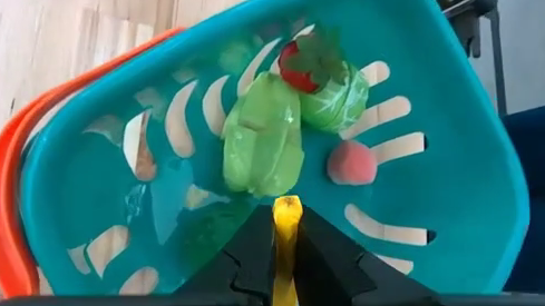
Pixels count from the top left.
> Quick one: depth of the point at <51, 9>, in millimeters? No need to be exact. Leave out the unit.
194
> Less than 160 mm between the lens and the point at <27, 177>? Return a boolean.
true
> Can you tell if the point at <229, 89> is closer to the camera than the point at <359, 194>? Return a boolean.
true
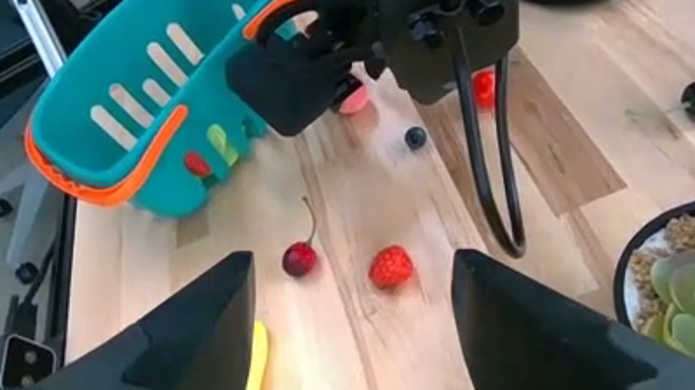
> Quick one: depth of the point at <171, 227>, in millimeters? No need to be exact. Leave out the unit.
450
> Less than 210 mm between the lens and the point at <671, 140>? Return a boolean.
false
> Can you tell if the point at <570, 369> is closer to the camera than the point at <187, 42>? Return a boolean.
true
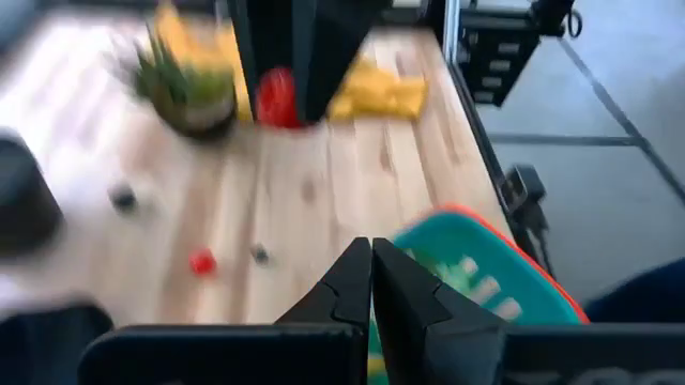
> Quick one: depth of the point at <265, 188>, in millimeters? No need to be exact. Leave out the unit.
439
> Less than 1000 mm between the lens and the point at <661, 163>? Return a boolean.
false
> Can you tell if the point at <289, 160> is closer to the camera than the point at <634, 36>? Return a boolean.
true
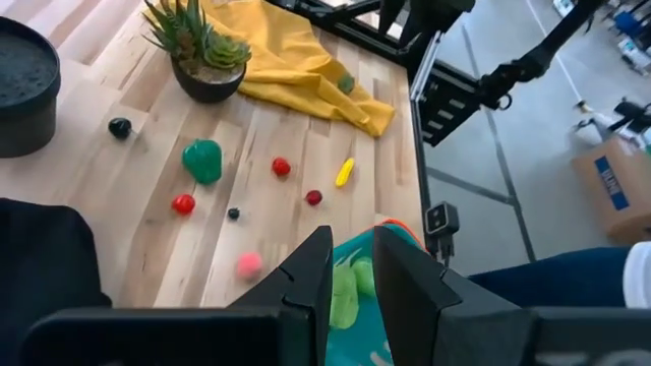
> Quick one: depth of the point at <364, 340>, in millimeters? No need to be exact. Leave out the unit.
421
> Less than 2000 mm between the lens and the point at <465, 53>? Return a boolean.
false
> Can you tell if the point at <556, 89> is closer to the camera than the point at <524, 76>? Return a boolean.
false
